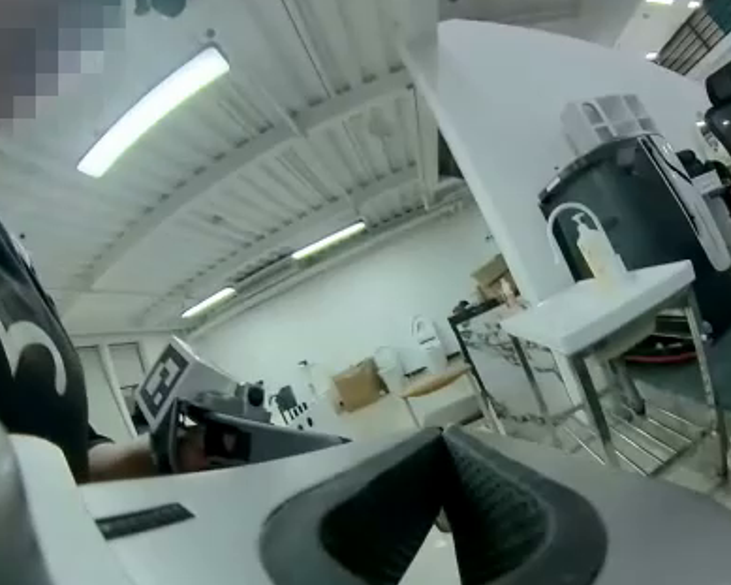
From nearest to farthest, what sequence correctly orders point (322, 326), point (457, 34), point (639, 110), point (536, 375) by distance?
point (536, 375) < point (639, 110) < point (457, 34) < point (322, 326)

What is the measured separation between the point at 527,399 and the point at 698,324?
3.733 feet

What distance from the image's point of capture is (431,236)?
502.2 centimetres

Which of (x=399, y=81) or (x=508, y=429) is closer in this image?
(x=508, y=429)

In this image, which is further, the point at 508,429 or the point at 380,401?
the point at 380,401

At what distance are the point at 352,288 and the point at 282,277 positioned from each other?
125.2 cm

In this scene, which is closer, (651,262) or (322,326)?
(651,262)

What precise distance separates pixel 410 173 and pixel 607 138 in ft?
8.247

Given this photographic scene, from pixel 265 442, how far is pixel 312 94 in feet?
8.470

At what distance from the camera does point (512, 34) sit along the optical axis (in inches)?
87.51

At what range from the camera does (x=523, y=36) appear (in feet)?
7.190

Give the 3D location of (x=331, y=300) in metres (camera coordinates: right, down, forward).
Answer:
(-0.624, 0.138, 5.336)

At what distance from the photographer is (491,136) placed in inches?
55.93

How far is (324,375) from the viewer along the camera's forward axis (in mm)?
5279

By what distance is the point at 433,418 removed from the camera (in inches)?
60.34

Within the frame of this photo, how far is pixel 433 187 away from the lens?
3.993m

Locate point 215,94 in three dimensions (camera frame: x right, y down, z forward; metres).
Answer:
(-1.143, -1.362, 1.775)

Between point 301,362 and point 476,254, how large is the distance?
379.4 centimetres

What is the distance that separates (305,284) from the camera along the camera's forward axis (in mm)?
5442

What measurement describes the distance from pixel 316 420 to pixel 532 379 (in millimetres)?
2516

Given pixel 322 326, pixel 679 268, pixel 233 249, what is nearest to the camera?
pixel 679 268

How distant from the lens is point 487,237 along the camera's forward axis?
187.32 inches

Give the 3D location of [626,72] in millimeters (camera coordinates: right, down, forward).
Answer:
(2818, -2661, 1853)
